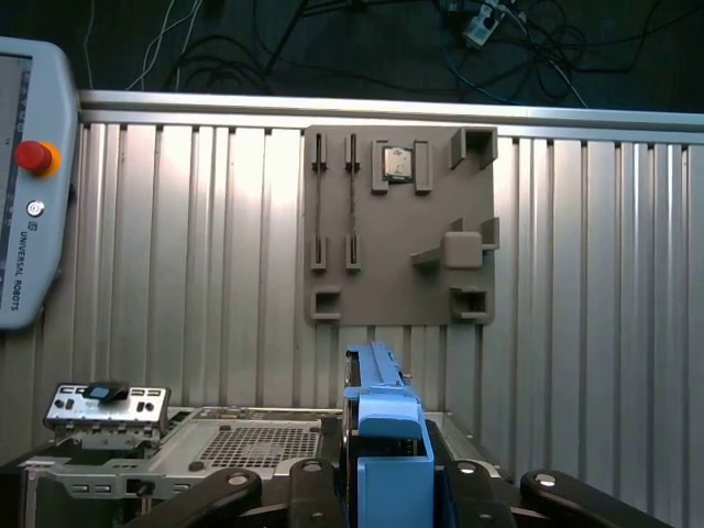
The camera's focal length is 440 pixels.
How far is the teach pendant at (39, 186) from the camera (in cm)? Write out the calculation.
Real size ≈ 27.7 cm
Endpoints: (39, 42), (39, 312)
Size in the image = 312 − 42 = 270 px
Distance = focal length × real size ÷ size in the image = 440 × 27.7 ÷ 270 = 45.1 cm
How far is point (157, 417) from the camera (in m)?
0.34
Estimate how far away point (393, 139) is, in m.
0.47
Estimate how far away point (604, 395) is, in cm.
48.1
